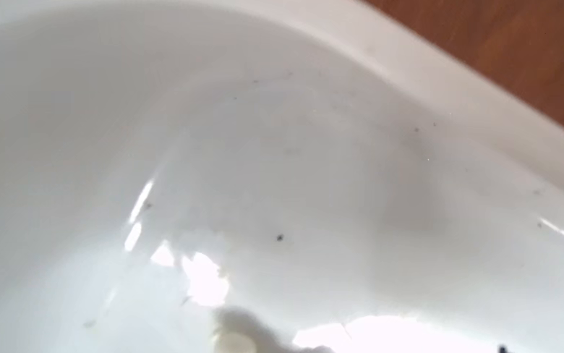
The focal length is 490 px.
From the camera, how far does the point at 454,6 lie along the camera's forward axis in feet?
0.353

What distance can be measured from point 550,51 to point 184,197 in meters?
0.096

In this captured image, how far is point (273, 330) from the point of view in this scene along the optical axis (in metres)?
0.135

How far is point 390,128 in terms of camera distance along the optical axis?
0.380 ft

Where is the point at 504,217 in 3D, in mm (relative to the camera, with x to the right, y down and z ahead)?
(56, 10, 115)

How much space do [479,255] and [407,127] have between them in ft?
0.118

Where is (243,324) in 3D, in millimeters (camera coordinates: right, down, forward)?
(-8, 34, 136)

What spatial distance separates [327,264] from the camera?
0.128 m

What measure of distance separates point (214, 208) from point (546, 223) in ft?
0.273

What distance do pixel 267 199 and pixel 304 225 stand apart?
0.036ft

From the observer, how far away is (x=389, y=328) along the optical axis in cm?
12.8

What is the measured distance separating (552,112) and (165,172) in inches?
3.79

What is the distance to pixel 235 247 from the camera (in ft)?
0.433

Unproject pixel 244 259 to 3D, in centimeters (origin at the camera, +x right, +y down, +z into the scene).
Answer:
(-0.8, 1.8, 13.2)

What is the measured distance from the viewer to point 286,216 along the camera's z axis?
12.7 cm

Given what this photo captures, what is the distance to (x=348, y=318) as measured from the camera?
13.0 cm

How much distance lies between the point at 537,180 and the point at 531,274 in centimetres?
2.3

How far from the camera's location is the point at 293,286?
13.1cm
